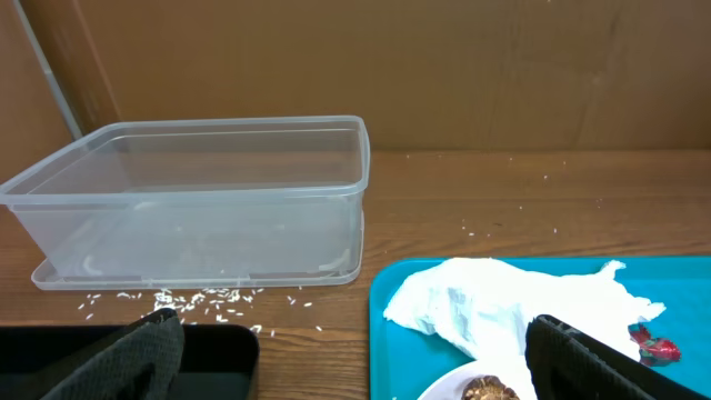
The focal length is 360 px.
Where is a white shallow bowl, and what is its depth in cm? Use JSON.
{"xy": [509, 368], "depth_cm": 24.1}
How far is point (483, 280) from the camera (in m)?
0.28
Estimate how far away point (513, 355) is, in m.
0.25
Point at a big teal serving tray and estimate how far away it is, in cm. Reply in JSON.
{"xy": [413, 357], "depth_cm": 26.8}
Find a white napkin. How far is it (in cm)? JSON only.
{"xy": [472, 300], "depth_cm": 26.3}
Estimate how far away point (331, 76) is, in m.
0.56
